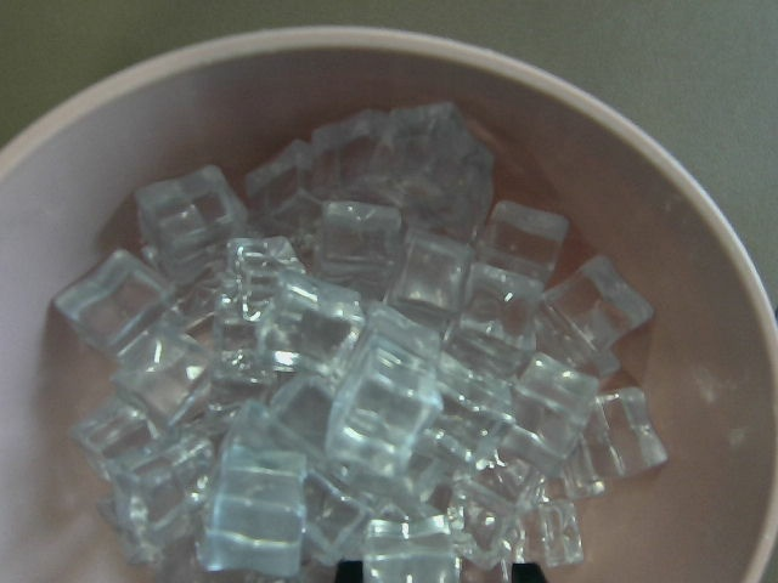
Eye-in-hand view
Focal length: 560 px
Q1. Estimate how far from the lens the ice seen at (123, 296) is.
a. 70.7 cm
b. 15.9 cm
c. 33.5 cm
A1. b

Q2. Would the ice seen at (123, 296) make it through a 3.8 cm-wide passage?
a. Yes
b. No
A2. a

